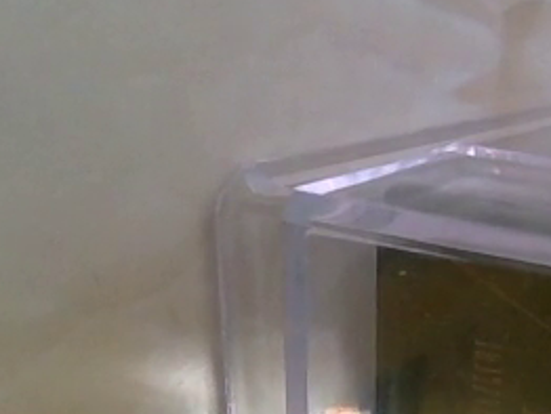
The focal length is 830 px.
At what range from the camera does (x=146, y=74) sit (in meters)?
0.083

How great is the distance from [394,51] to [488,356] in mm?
39

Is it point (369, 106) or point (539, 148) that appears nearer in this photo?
point (369, 106)

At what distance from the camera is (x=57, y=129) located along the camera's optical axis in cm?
8.0

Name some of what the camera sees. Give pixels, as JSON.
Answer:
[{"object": "clear box", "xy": [463, 167]}]

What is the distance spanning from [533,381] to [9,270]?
0.052 meters

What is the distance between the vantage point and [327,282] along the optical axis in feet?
0.334

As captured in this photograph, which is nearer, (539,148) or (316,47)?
(316,47)

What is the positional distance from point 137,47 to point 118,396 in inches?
1.42

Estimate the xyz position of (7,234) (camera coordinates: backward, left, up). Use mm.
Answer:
(-79, 24, -3)

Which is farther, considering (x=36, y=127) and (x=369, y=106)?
(x=369, y=106)

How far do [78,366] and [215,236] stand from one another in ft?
0.063

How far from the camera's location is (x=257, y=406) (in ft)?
0.332

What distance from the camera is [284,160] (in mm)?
95

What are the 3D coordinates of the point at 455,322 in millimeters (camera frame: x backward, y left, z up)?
(-88, -20, -13)

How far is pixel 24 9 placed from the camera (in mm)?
75

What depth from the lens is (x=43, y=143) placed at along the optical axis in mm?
79

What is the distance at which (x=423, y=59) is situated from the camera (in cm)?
10.3
